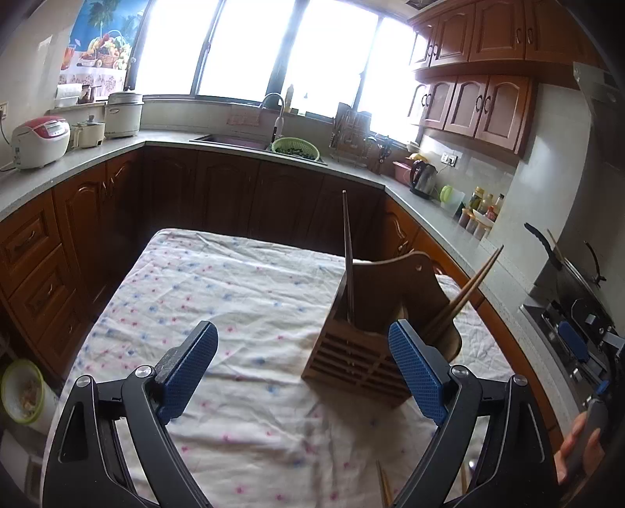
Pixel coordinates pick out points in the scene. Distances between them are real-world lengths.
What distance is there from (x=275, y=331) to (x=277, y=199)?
1.082 m

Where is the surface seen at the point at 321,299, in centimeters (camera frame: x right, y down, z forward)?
(3.6, 7.6, 41.8)

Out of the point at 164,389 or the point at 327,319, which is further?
the point at 327,319

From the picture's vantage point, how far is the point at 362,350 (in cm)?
22.9

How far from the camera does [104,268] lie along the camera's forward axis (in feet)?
3.115

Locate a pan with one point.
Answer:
[566,274]

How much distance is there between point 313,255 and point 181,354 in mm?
452

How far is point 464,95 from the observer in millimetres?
916

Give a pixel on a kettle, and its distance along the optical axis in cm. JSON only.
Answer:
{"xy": [424, 178], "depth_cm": 133.1}

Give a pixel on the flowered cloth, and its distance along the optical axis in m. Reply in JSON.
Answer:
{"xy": [242, 297], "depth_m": 0.373}

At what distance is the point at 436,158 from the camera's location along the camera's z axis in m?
1.589

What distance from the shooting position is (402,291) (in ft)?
0.831

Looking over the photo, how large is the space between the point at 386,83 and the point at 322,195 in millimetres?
1300

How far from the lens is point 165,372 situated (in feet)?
0.224

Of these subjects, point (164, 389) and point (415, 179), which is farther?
point (415, 179)

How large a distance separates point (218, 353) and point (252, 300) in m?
0.114

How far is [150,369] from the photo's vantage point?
0.219 feet

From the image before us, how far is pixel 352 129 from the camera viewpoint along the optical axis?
147.0 cm

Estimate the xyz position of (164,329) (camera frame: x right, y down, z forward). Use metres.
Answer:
(-0.186, 0.099, 0.280)

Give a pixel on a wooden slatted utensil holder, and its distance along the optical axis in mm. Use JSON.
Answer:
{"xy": [371, 344], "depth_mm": 221}

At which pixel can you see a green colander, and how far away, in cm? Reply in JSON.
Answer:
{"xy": [295, 149], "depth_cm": 146.7}

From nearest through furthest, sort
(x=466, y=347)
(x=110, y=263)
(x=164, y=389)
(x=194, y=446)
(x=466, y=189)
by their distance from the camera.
(x=164, y=389) < (x=194, y=446) < (x=466, y=347) < (x=110, y=263) < (x=466, y=189)
